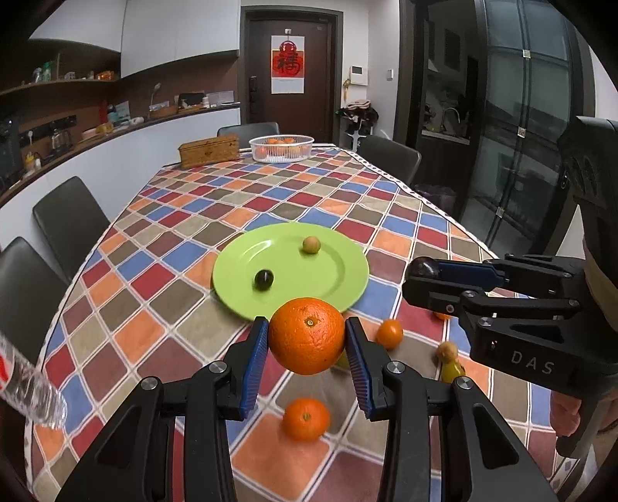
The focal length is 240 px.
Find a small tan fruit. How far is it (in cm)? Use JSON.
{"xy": [312, 245], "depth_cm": 36.4}
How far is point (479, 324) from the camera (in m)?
0.079
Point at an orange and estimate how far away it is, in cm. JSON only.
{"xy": [305, 328], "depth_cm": 10.2}
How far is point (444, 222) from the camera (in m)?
0.491
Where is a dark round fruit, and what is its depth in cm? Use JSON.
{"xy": [423, 265], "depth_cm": 14.1}
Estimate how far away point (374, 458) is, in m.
0.150
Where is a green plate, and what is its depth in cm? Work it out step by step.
Pixel: (333, 276)
Edges: (212, 277), (366, 261)
Size in the image = √((366 − 212)² + (277 − 261)²) = 155 px
Physical size ≈ 21.8 cm
Depth = focal length × physical size ÷ size in the image = 240 × 21.8 ÷ 155 = 33.8 cm
